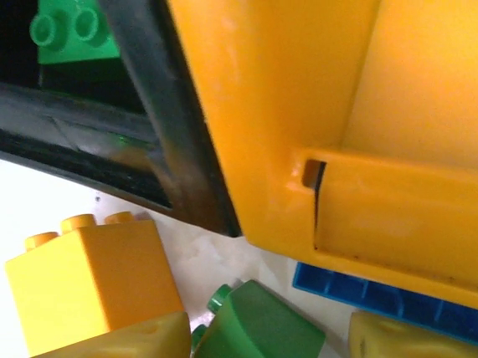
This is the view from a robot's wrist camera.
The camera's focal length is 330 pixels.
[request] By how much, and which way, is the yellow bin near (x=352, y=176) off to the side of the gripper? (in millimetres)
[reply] 11 millimetres right
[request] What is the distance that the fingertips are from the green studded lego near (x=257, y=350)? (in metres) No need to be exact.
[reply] Approximately 0.02 metres
